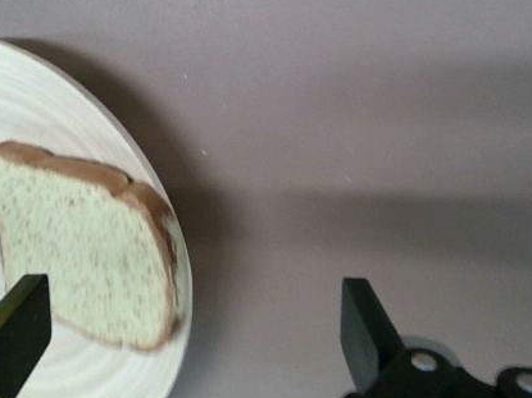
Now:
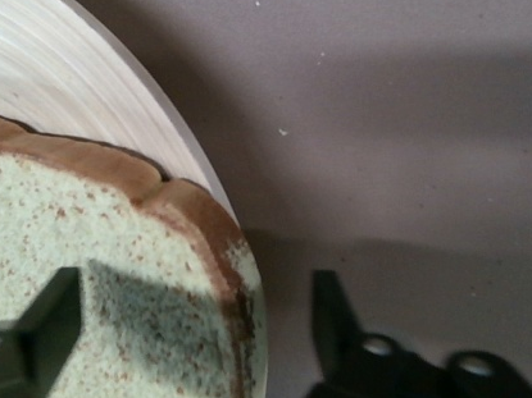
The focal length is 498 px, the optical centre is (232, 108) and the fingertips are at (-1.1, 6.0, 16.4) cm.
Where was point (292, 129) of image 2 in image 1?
[208, 150]
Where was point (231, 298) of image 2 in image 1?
[163, 243]
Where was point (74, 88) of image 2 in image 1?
[77, 129]
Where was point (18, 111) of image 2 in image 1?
[42, 142]
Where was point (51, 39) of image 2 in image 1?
[63, 102]
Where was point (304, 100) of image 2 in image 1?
[214, 133]
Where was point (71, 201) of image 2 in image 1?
[77, 195]
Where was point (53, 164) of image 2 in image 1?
[67, 174]
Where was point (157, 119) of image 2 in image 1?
[124, 148]
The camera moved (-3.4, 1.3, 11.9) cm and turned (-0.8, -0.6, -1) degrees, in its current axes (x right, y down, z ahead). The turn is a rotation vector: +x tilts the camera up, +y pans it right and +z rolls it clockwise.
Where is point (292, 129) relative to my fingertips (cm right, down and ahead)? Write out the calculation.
Same point in image 1: (208, 150)
Lens distortion: small
Without the rotation = (208, 150) rotated by (0.8, 0.6, 1) degrees = (213, 143)
Disparity in x = 213 - 292 = -79 px
Pixels from centre = 213 - 232 = -19 px
Depth = (focal length * move right - pixels from centre * move ahead) / disparity = (498 * (-3.4) - (-19) * 11.9) / (-79) = (-1693.2 - (-226.1)) / (-79) = -1467.1 / (-79) = 18.6 cm
Right of the camera = (x - centre x) * depth / focal length = (292 - 232) * 18.6 / 498 = 2.2 cm
Down from the camera = (y - centre y) * depth / focal length = (129 - 108) * 18.6 / 498 = 0.8 cm
From the fingertips = (right, down, depth) - fingertips = (2.2, 0.8, 18.6) - (-1.1, 6.0, 16.4) = (3.3, -5.2, 2.2) cm
Between the fingers? no
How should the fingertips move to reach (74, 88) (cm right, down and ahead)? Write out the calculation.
Same point in image 1: (77, 129)
Lens distortion: small
Without the rotation = (77, 129) rotated by (0.8, 0.6, 1) degrees = (82, 119)
Disparity in y = 119 - 88 = 31 px
Pixels from centre = 119 - 108 = 11 px
Depth = (focal length * move down - pixels from centre * move ahead) / disparity = (498 * 1.3 - 11 * 11.9) / 31 = (647.4 - 130.9) / 31 = 516.5 / 31 = 16.7 cm
Right of the camera = (x - centre x) * depth / focal length = (74 - 232) * 16.7 / 498 = -5.3 cm
Down from the camera = (y - centre y) * depth / focal length = (88 - 108) * 16.7 / 498 = -0.7 cm
From the fingertips = (right, down, depth) - fingertips = (-5.3, -0.7, 16.7) - (-1.1, 6.0, 16.4) = (-4.2, -6.7, 0.3) cm
Between the fingers? no
